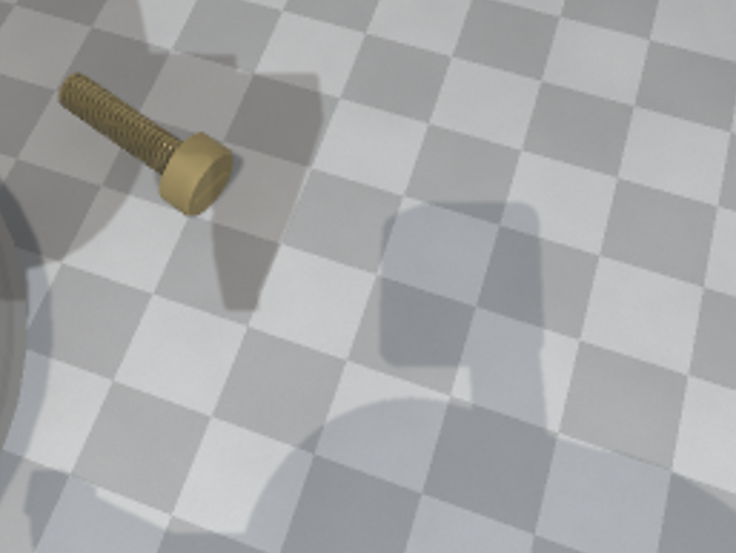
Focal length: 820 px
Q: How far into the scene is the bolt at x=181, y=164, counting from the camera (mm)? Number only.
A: 229
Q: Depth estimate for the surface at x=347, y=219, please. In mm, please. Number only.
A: 256
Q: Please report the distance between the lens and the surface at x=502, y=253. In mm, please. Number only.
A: 260
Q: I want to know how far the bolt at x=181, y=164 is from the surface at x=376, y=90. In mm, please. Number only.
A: 80
